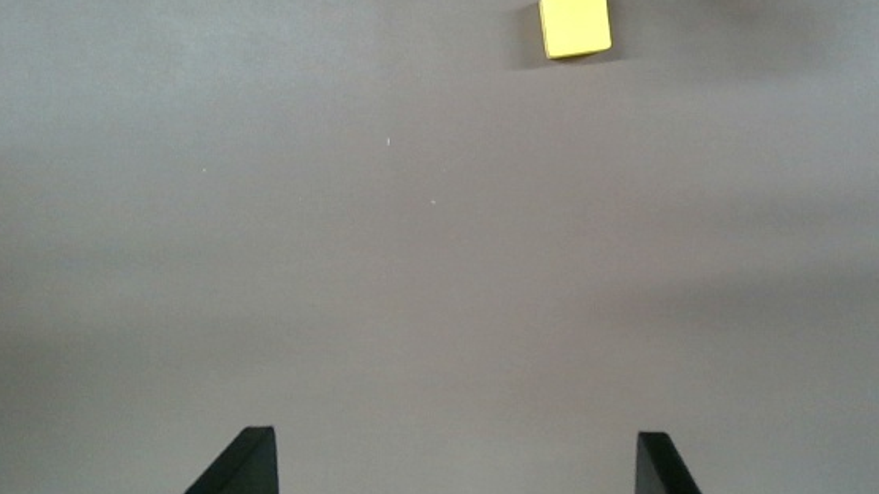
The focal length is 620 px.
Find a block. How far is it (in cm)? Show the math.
Pixel: (572, 21)
Endpoints: (541, 27), (610, 17)
Size in the image = √((610 - 541)² + (27 - 17)²) = 70 px
Actual size ≈ 5.4 cm
Depth = focal length × actual size / size in the image = 620 × 5.4 / 70 = 47.8 cm
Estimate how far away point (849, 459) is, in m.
0.607
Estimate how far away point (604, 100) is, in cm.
53.9
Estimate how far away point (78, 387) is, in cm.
61.2
